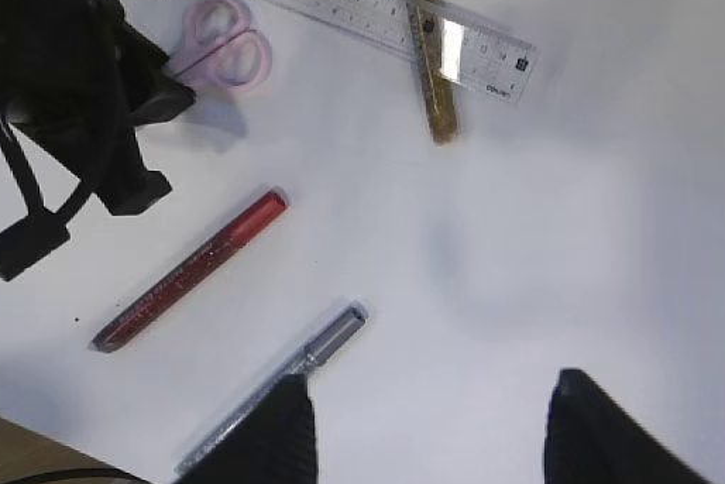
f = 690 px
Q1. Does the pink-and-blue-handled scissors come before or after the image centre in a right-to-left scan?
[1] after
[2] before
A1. [1] after

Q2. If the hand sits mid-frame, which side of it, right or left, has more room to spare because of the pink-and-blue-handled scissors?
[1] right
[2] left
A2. [1] right

